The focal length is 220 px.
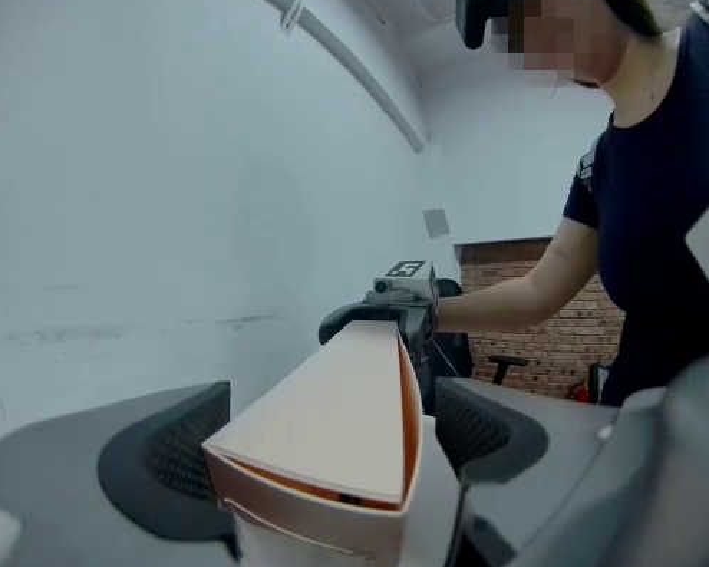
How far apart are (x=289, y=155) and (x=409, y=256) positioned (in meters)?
0.869

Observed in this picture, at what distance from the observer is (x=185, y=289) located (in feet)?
1.062

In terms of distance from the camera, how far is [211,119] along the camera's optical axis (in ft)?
1.106

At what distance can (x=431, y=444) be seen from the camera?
1.428 ft

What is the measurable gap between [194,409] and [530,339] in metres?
1.963

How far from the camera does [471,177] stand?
1.457m

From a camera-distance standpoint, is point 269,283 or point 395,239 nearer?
point 269,283

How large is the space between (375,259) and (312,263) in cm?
35.6

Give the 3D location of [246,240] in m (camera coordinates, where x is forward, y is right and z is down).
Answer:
(0.425, -0.232, -0.093)

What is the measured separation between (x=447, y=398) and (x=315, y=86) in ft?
3.032

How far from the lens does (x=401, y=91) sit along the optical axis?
3.866 feet

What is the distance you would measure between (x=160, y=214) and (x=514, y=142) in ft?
6.786

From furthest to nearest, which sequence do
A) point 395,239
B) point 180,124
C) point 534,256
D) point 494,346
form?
point 494,346 → point 534,256 → point 395,239 → point 180,124

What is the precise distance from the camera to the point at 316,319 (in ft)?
1.952

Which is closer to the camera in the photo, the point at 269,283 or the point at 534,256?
the point at 269,283

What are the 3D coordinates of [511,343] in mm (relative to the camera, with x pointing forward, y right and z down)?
(1464, 1214, 466)

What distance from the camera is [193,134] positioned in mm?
310

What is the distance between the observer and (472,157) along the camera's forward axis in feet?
4.733

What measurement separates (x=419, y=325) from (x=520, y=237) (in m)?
1.581

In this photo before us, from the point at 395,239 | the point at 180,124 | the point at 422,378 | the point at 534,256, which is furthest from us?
the point at 534,256

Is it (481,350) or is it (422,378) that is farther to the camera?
(481,350)

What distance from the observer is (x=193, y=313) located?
33.3cm

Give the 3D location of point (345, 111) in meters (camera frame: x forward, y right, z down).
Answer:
(0.743, -0.026, -0.707)
